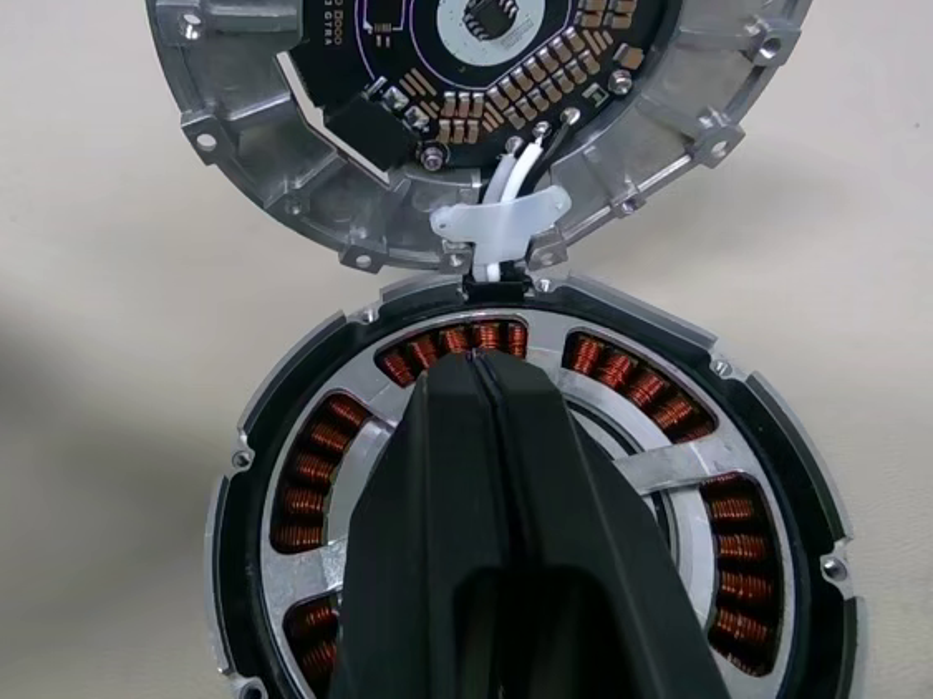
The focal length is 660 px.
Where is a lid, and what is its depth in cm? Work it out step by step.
Pixel: (360, 53)
Opposite edges: (171, 87), (763, 87)
Span in the image = 763 - 171 = 592 px
True span: about 9.1 cm
Distance = focal length * true span / span in the image = 660 * 9.1 / 592 = 10.1 cm
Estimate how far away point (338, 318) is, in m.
0.119
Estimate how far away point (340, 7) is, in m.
0.090
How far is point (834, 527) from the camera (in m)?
0.094
